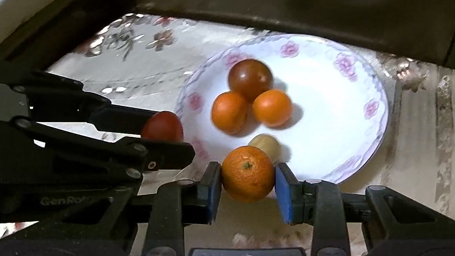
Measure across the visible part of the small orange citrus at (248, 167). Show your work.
Physical size: about 2.7 cm
Edge pixels: (248, 146), (248, 202)
Size in the image = 202 - 146 = 56 px
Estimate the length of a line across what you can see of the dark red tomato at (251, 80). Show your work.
Physical size: about 3.5 cm
Edge pixels: (238, 62), (260, 93)
Size in the image = sqrt((260 - 238)^2 + (93 - 62)^2) = 38 px
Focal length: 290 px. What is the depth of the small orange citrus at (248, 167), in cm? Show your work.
Distance = focal length * physical size / size in the image = 290 * 2.7 / 56 = 14.0 cm
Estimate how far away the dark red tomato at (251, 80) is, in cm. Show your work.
Distance = focal length * physical size / size in the image = 290 * 3.5 / 38 = 26.7 cm
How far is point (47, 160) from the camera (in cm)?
9.3
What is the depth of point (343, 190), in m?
0.209
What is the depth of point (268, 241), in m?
0.191
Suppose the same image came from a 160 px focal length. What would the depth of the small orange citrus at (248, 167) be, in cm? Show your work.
Distance = focal length * physical size / size in the image = 160 * 2.7 / 56 = 7.7 cm
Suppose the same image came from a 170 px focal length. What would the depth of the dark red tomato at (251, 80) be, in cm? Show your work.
Distance = focal length * physical size / size in the image = 170 * 3.5 / 38 = 15.7 cm
